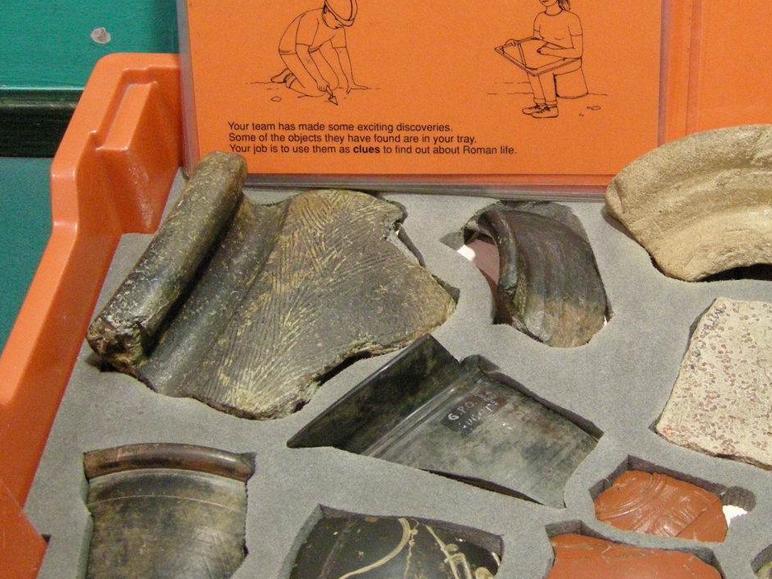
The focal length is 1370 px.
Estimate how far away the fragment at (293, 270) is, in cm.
58.2
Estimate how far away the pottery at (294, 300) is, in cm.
58.2
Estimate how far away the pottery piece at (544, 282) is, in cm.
60.3
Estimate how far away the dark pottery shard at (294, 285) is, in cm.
58.2
